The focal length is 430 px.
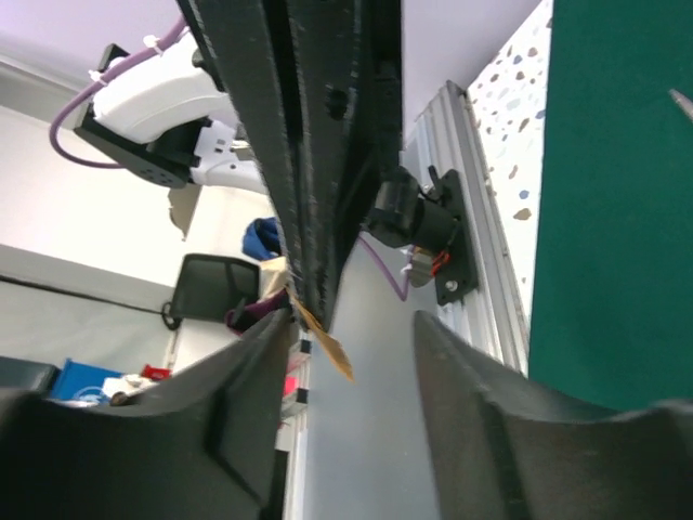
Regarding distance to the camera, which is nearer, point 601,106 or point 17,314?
point 601,106

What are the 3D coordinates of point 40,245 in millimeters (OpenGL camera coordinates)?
(-1558, 106, -2085)

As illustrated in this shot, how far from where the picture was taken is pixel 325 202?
0.474 ft

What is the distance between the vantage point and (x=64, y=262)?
2.115 m

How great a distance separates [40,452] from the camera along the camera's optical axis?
3.6 cm

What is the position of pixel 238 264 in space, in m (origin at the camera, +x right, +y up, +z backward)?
(-0.689, 0.011, -2.523)

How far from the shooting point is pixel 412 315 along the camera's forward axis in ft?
2.019

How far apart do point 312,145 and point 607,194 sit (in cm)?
34.7

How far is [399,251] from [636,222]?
384 millimetres

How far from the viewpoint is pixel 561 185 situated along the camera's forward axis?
436mm

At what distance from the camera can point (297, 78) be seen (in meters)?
0.134

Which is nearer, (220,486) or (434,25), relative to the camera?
(220,486)

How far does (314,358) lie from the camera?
2.934 feet

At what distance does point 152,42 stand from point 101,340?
7.635 ft

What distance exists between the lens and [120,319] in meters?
2.332

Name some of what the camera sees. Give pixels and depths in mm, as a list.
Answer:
- black office chair (211, 284): 2413 mm

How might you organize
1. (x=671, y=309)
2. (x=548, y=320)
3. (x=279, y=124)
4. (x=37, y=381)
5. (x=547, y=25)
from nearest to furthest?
1. (x=279, y=124)
2. (x=671, y=309)
3. (x=548, y=320)
4. (x=547, y=25)
5. (x=37, y=381)

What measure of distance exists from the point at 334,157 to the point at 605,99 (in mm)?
396
